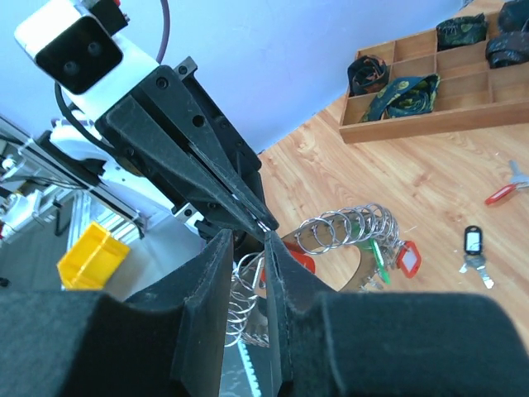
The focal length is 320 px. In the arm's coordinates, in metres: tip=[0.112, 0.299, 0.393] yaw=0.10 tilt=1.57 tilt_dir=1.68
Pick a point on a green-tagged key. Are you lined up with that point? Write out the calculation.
Green-tagged key: at (378, 255)
Going straight down, the gripper lands at: (395, 382)
Gap right in the picture ≈ 0.046 m, after correcting for the viewing angle (in raw pixels, the point is left of the landing spot)
Gap up in the picture ≈ 0.025 m
Picture right, in the arm's axes = (cos(yaw), sin(yaw)) = (cos(0.10), sin(0.10)) = (0.995, 0.100)
Picture up, in the arm's axes = (-sin(yaw), cos(yaw)) = (-0.100, 0.995)
Move = gap right × picture right + gap up × picture up = 0.046 × (0.995, 0.100) + 0.025 × (-0.100, 0.995) = (0.043, 0.029) m
Goal = tip + move = (0.112, 0.299) + (0.043, 0.029) = (0.155, 0.328) m
Length of the move = √(0.043² + 0.029²) = 0.052 m
Lined up (within 0.02 m)? 0.052 ≥ 0.02, so no
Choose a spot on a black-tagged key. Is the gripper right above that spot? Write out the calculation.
Black-tagged key: at (473, 242)
Going straight down, the gripper lands at: (395, 382)
Gap right in the picture ≈ 0.150 m
Gap up in the picture ≈ 0.162 m
Picture right, in the arm's axes = (cos(yaw), sin(yaw)) = (cos(0.10), sin(0.10)) = (0.995, 0.100)
Picture up, in the arm's axes = (-sin(yaw), cos(yaw)) = (-0.100, 0.995)
Move = gap right × picture right + gap up × picture up = 0.150 × (0.995, 0.100) + 0.162 × (-0.100, 0.995) = (0.133, 0.176) m
Goal = tip + move = (0.112, 0.299) + (0.133, 0.176) = (0.245, 0.475) m
Length of the move = √(0.133² + 0.176²) = 0.221 m
Lined up (within 0.02 m)? 0.221 ≥ 0.02, so no
